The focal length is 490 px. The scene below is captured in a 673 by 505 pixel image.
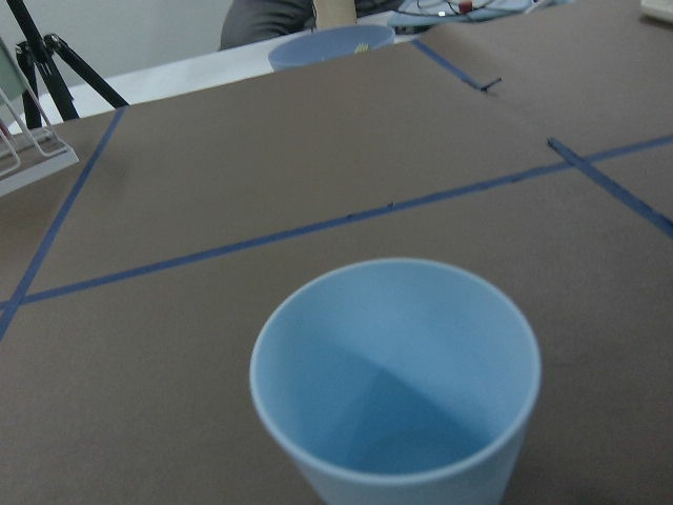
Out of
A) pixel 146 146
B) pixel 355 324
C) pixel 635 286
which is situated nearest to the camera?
pixel 355 324

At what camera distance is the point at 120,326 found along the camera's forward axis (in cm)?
29.5

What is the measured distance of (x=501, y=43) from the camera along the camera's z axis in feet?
1.886

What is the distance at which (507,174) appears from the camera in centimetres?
34.9

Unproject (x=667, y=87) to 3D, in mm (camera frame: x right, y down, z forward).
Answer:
(279, -141, 410)

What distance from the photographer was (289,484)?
0.198 meters

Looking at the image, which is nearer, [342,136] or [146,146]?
[342,136]

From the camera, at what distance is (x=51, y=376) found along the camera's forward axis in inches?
10.73

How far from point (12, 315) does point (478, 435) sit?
12.07 inches

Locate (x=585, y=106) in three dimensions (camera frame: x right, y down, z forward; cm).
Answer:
(20.8, -12.5, 41.0)

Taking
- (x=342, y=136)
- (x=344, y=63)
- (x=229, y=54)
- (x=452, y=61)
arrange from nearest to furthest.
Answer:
(x=342, y=136)
(x=452, y=61)
(x=344, y=63)
(x=229, y=54)

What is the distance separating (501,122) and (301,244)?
0.701ft

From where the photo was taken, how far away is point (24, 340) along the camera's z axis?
0.990ft

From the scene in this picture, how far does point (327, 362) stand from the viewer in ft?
0.553

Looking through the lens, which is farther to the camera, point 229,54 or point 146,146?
point 229,54

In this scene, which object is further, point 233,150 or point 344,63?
point 344,63

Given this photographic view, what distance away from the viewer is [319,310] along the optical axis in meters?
0.160

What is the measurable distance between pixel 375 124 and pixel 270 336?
13.71 inches

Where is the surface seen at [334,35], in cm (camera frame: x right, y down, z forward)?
(-0.4, -36.7, 81.6)

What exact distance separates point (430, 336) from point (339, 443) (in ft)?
0.179

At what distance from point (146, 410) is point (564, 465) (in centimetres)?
18.8

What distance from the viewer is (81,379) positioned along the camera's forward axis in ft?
0.875

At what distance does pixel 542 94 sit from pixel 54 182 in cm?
47.8
